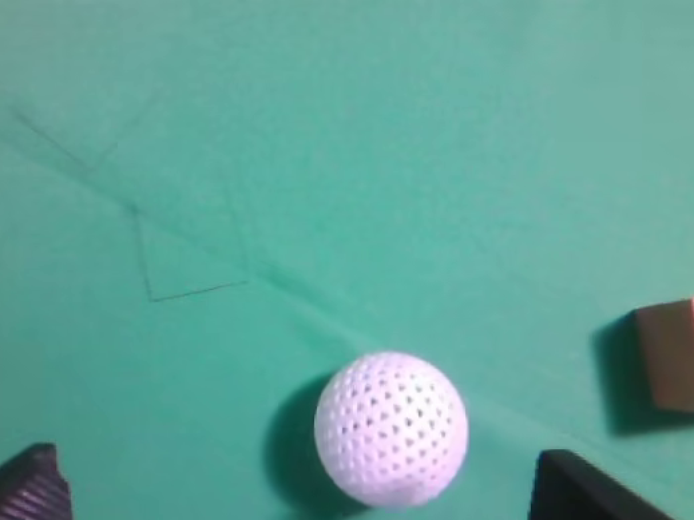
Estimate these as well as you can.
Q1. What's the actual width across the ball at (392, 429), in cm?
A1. 4 cm

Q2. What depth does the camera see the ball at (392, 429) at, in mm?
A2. 166 mm

